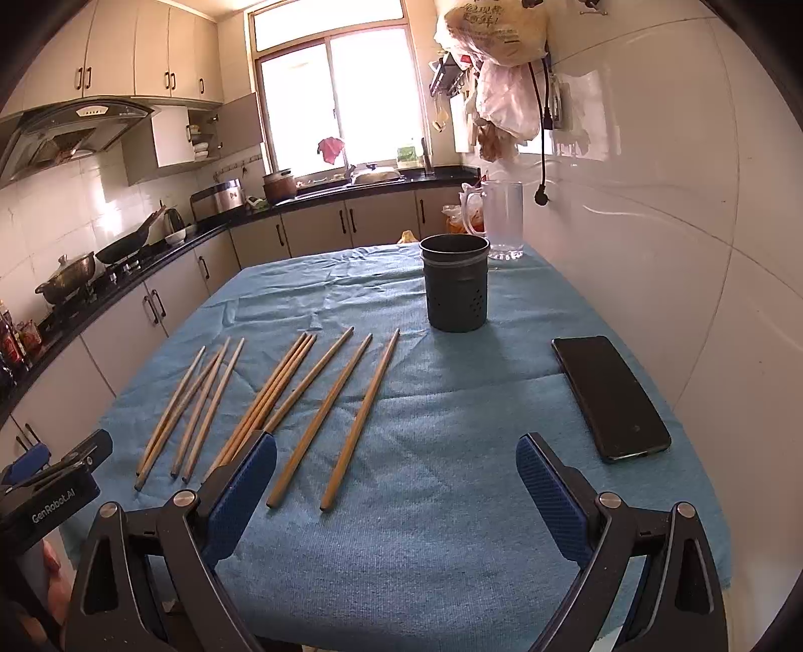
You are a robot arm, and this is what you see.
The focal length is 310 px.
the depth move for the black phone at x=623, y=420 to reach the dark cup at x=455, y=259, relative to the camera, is farther
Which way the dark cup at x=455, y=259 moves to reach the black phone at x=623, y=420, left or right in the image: right.
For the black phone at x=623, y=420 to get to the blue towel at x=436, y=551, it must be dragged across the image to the left.
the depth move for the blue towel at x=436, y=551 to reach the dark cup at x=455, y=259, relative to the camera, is farther
